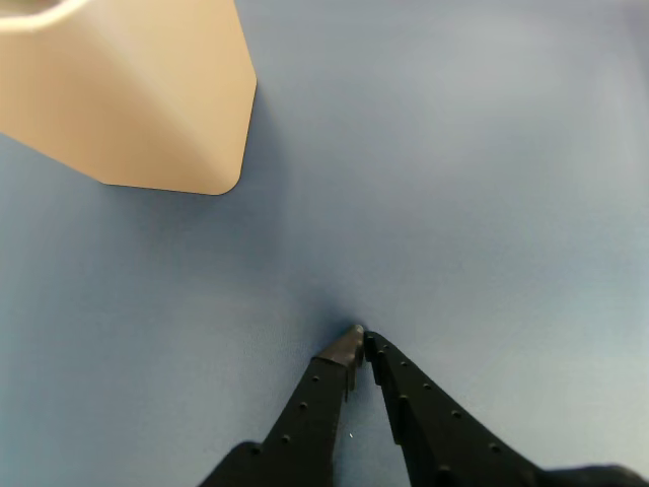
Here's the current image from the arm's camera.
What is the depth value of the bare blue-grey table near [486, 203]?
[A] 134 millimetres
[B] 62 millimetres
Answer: A
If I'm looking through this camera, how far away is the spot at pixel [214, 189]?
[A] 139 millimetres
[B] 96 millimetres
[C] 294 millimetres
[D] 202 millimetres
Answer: A
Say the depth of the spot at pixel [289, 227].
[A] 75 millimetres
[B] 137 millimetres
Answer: B
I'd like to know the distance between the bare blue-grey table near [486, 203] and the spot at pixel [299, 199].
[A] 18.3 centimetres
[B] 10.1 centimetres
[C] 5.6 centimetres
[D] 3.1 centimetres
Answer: B
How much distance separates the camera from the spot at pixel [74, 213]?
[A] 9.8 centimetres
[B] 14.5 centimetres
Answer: B
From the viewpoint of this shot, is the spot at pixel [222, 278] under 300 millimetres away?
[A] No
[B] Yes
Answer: B
